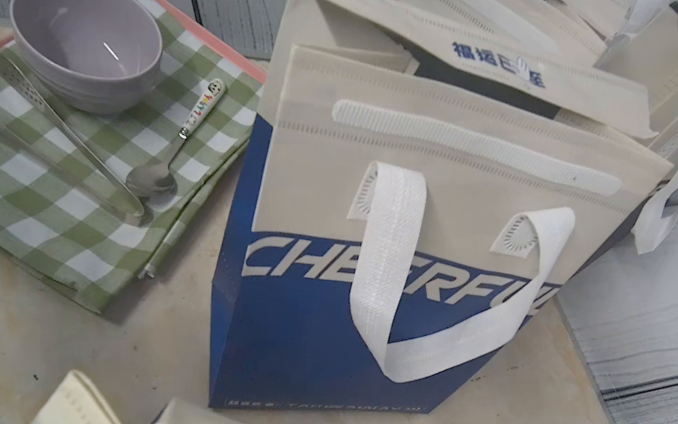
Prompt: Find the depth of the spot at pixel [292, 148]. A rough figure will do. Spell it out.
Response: Twenty-one centimetres

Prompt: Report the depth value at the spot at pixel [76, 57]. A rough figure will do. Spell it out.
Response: Forty-seven centimetres

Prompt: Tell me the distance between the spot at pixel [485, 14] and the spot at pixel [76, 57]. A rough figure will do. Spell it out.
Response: Thirty-six centimetres

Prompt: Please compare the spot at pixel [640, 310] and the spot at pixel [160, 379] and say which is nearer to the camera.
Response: The spot at pixel [160, 379]

